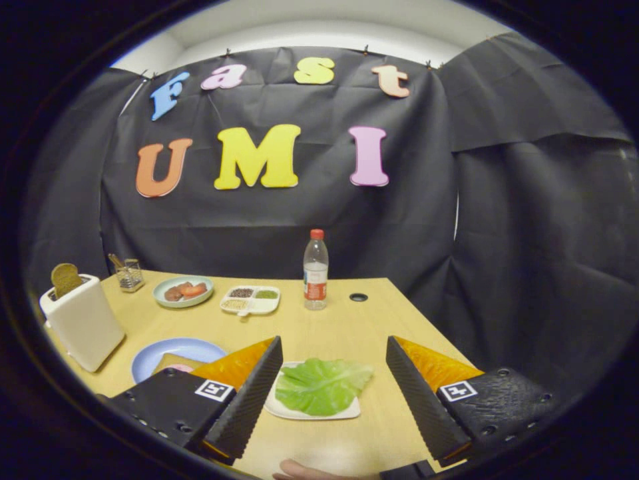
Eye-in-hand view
**Question:** At what distance from the camera does the green plate at (184, 291) appear?
**Answer:** Approximately 54 cm.

**Question:** The wooden table at (344, 326) and the green lettuce leaf at (320, 385): which is further from the camera?
**Answer:** The wooden table.

**Question:** Let me know the depth of the point at (456, 311).
**Answer:** Approximately 77 cm.

